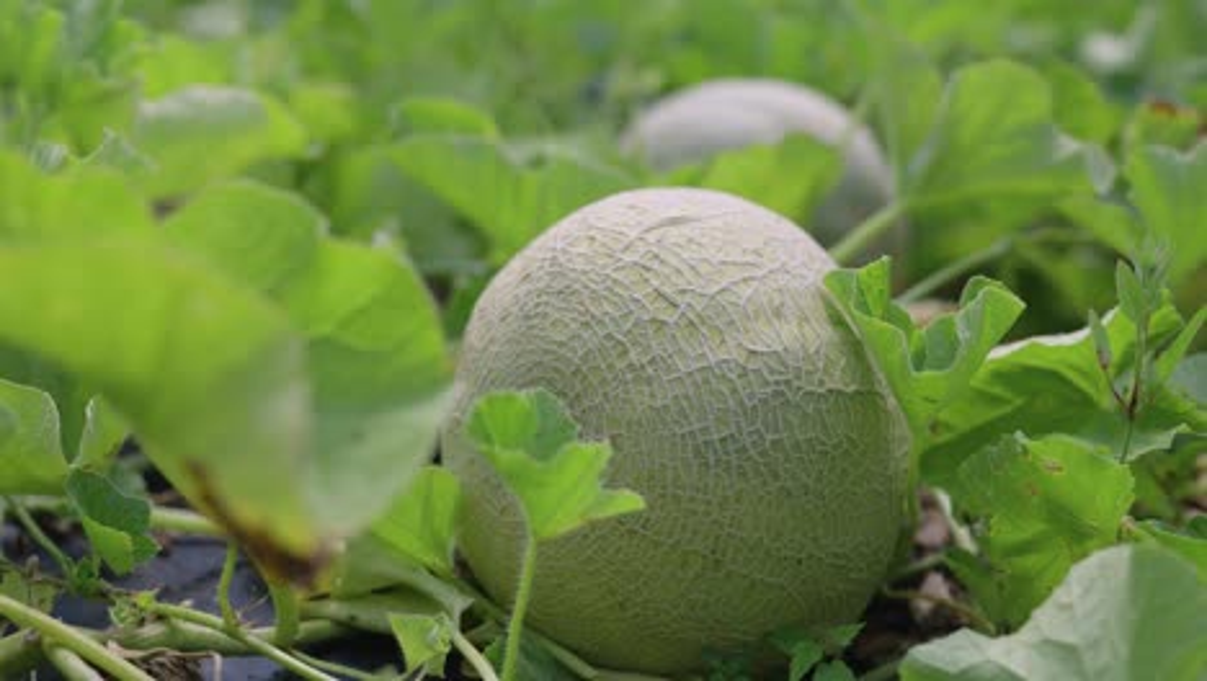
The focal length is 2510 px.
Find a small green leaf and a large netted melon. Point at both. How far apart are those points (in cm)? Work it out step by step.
Small green leaf: at (1050, 395), depth ≈ 88.2 cm
Large netted melon: at (767, 125), depth ≈ 123.6 cm
Difference across the image ≈ 14.7 cm
Depth difference = 123.6 − 88.2 = 35.4 cm
Distance = √(difference across the image² + depth difference²) = √(14.7² + 35.4²) = 38.3 cm
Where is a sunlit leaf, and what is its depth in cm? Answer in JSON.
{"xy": [545, 463], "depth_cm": 71.8}
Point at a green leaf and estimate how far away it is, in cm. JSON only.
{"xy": [341, 339], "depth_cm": 67.4}
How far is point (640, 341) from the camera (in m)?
0.82
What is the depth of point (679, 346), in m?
0.82
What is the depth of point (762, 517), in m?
0.82
